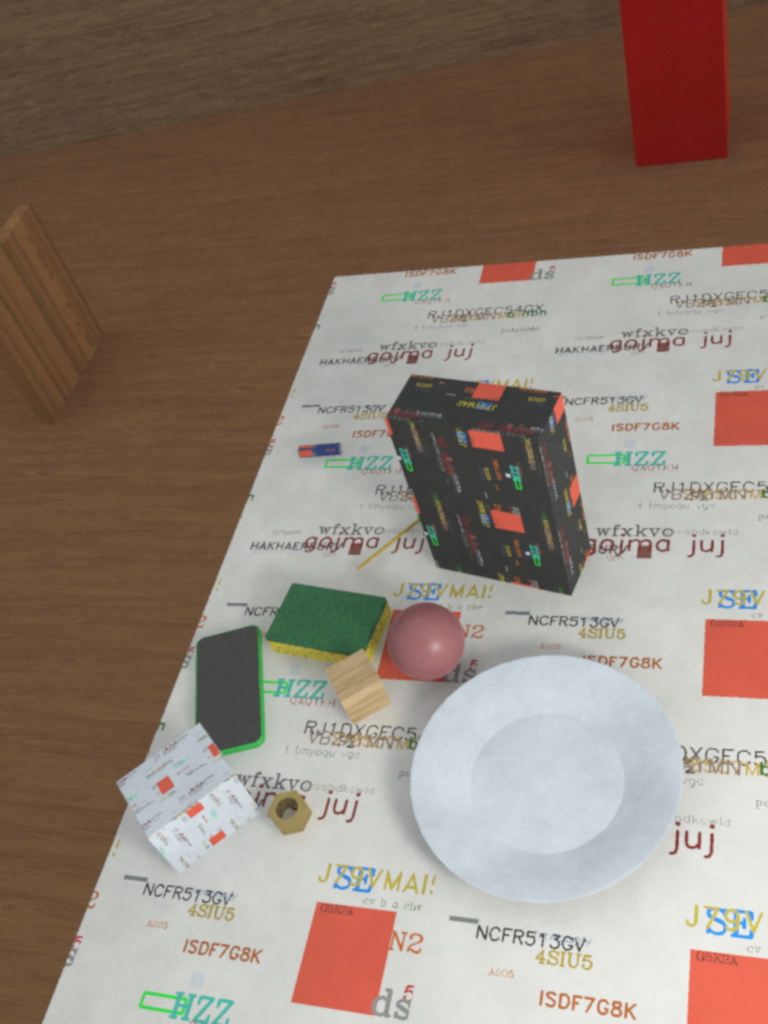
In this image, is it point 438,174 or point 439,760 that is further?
point 438,174

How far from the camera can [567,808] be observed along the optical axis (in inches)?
35.91

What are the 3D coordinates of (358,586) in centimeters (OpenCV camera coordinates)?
(-2.6, 7.7, 113.5)

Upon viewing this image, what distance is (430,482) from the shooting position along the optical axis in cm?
101.6

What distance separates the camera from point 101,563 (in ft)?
7.350

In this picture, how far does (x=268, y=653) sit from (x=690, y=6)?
1.920m

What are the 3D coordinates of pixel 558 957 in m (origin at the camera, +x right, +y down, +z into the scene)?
(0.133, 0.338, 0.839)

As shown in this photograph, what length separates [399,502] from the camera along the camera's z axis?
3.937 feet

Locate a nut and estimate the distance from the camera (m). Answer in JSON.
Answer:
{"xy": [285, 803], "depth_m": 0.978}

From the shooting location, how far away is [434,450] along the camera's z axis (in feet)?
3.204

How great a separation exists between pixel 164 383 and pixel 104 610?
665 mm

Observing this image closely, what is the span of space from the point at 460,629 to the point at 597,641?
128mm

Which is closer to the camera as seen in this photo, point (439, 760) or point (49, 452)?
point (439, 760)

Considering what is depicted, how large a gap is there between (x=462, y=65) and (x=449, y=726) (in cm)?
274.8

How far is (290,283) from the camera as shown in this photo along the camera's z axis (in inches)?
107.73

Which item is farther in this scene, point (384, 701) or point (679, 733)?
point (384, 701)

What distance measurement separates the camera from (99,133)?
11.650 feet

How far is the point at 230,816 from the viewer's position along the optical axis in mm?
966
